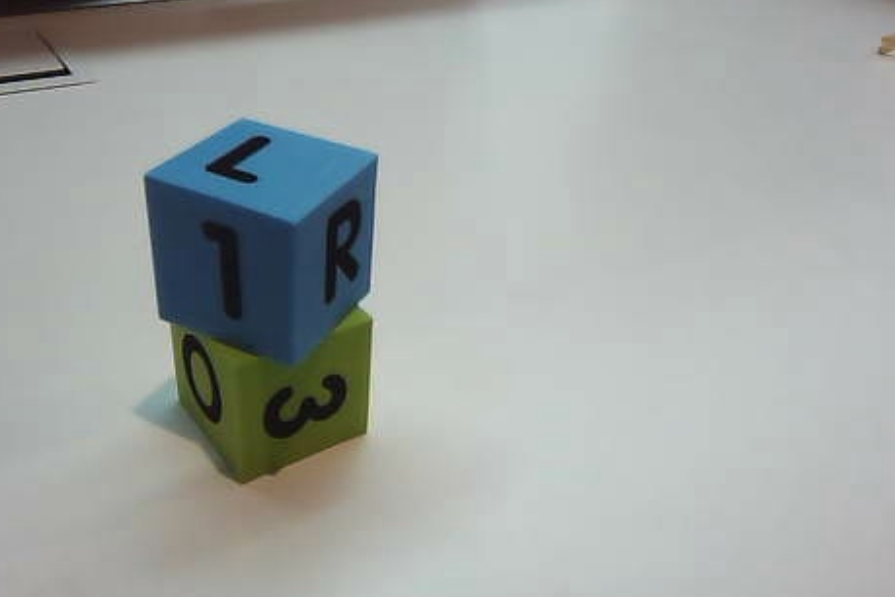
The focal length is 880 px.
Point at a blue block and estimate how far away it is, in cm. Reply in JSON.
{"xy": [262, 211], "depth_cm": 23.8}
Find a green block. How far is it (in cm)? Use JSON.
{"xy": [270, 414], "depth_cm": 28.2}
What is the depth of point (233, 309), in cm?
26.1
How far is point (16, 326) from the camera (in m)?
0.355
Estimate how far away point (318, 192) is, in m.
0.248
